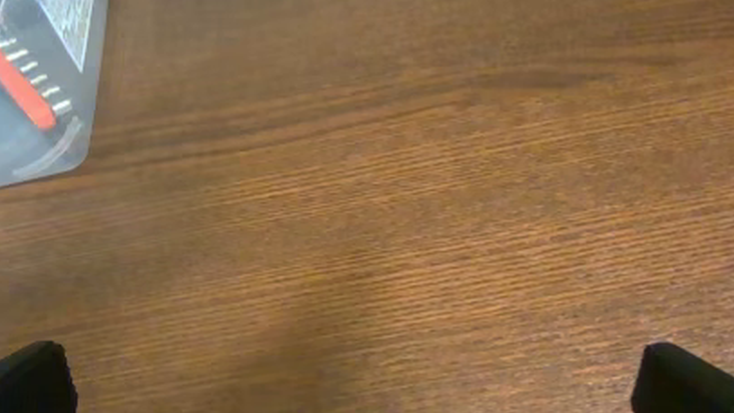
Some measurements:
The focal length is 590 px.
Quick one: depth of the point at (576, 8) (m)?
It's roughly 0.292 meters from the lens.
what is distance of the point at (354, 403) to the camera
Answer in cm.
It's about 20.6 centimeters away.
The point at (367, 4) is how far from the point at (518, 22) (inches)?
Roughly 3.2 inches in a straight line.
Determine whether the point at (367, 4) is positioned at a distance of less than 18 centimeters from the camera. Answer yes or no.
No
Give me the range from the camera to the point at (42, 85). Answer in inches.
Roughly 9.0 inches.
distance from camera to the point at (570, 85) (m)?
That's 0.267 meters.
